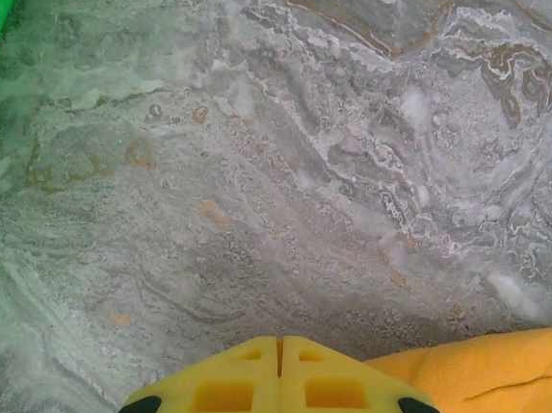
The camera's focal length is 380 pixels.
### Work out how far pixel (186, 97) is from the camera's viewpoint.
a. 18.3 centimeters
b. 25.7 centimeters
a

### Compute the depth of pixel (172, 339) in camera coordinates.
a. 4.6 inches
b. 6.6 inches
b

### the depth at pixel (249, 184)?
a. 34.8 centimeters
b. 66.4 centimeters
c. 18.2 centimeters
c

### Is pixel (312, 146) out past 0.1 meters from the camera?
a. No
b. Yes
b

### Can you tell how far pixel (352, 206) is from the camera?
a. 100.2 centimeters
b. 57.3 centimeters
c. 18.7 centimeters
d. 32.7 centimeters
c

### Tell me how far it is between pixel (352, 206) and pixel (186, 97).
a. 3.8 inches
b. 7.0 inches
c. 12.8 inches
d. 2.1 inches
a

